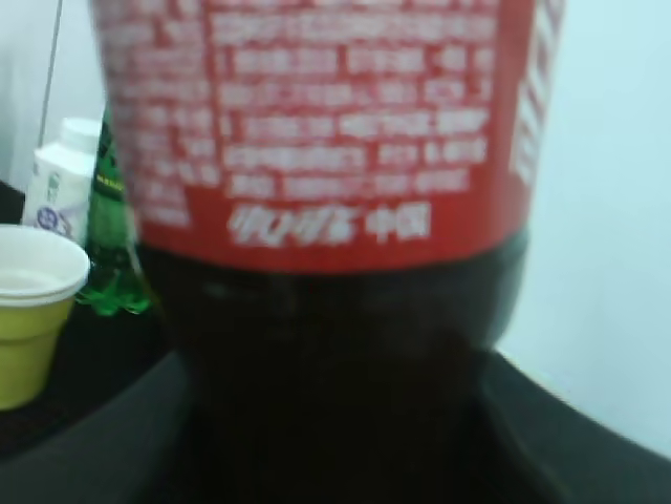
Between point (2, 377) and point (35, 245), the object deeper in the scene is point (35, 245).
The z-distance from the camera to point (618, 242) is 375 mm.
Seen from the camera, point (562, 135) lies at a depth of 374 mm.
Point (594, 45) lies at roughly 354 mm from the camera.
